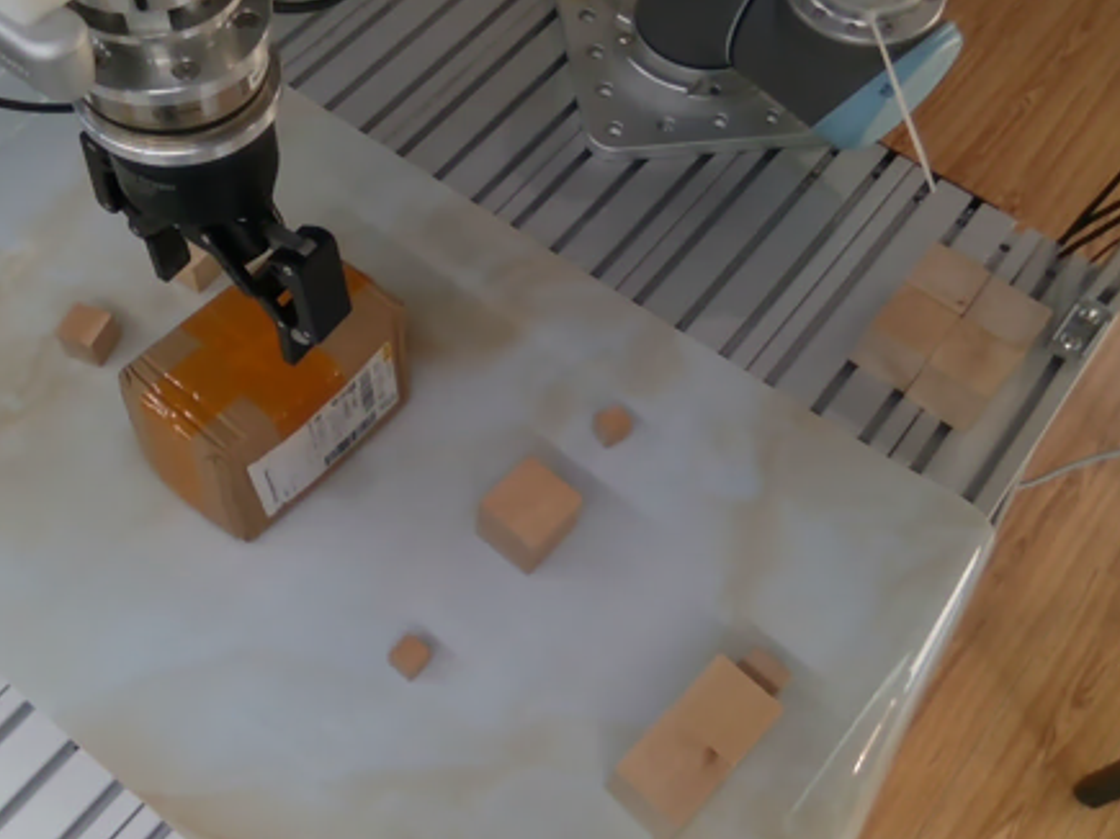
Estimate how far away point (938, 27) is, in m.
0.846
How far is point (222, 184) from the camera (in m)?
0.516
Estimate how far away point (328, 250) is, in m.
0.552
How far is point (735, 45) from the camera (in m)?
0.922
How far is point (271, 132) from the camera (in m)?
0.529
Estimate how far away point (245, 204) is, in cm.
53.5
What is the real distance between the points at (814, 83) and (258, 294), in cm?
50.6
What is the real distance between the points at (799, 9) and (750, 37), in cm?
6.6
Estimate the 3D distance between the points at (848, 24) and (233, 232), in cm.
49.9
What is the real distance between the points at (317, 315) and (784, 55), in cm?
49.6
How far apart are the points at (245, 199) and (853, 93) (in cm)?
52.4
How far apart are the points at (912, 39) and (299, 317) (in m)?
0.519
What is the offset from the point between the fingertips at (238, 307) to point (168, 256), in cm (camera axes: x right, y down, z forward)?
-3.7, -2.8, -0.2
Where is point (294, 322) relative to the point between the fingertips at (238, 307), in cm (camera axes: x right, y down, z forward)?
3.9, 1.3, -5.8
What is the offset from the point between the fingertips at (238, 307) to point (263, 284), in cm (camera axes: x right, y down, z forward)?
2.6, -0.5, -7.2
